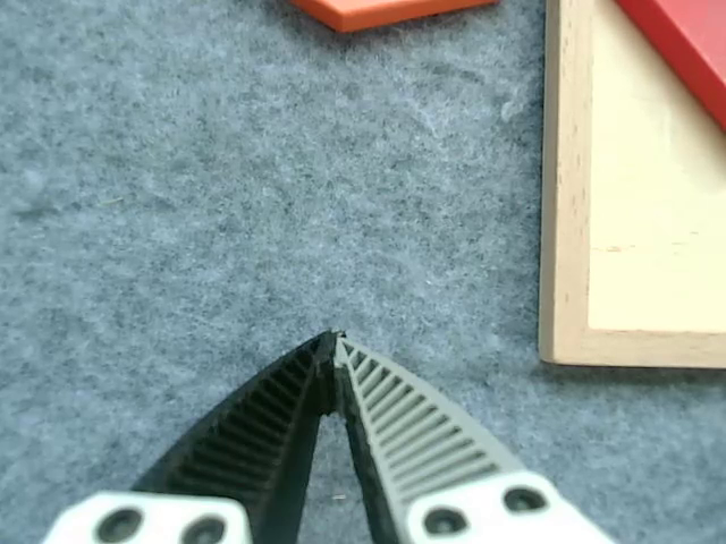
Input: the camera and the spot at pixel <658, 499> less than 300 mm apart?
(a) Yes (b) No
Output: a
Input: How far from the spot at pixel <177, 309> is the spot at pixel <651, 187>?
(a) 220 mm (b) 128 mm
Output: b
Input: Which is more close to camera, the spot at pixel <522, 58> or the spot at pixel <196, 487>?
(a) the spot at pixel <522, 58> (b) the spot at pixel <196, 487>
Output: b
